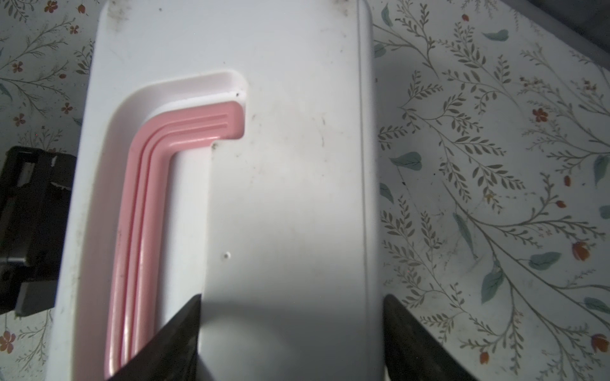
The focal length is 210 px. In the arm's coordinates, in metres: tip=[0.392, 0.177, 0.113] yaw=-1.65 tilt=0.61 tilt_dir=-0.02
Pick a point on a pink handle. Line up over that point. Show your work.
Pink handle: pixel (181, 130)
Where the gripper would land: (291, 308)
Offset right in the image: about -0.050 m
Offset up in the image: about 0.075 m
Image right, in the arm's axes = (cos(yaw), sin(yaw)) = (cos(-1.65), sin(-1.65)) = (-0.079, -0.997)
Image up, in the arm's axes = (-sin(yaw), cos(yaw)) = (0.997, -0.079)
Move = offset right * image right + offset up * image up = -0.050 * (-0.079, -0.997) + 0.075 * (0.997, -0.079) = (0.079, 0.044) m
Goal = tip + move = (0.392, 0.177) + (0.079, 0.044) = (0.471, 0.221) m
Distance to move = sqrt(0.079^2 + 0.044^2) = 0.090 m
Lined up to begin with (within 0.02 m)? 0.090 >= 0.02, so no
